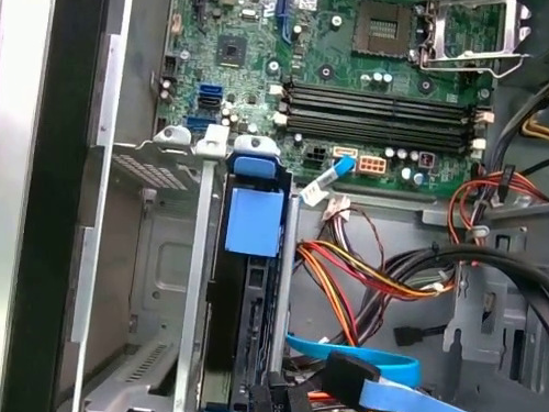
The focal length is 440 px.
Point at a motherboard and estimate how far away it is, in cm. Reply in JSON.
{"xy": [302, 57], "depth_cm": 32.0}
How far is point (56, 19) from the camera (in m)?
0.163
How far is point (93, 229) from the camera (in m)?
0.168
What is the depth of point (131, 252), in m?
0.312
